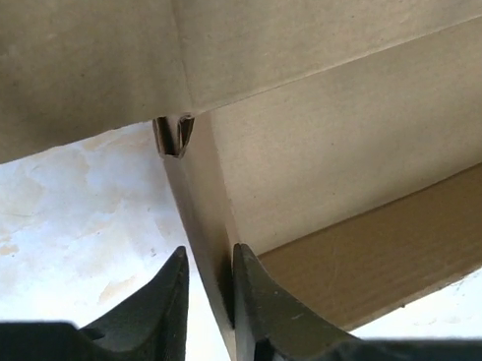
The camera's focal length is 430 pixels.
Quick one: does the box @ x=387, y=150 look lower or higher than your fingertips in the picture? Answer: higher
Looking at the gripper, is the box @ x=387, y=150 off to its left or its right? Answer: right
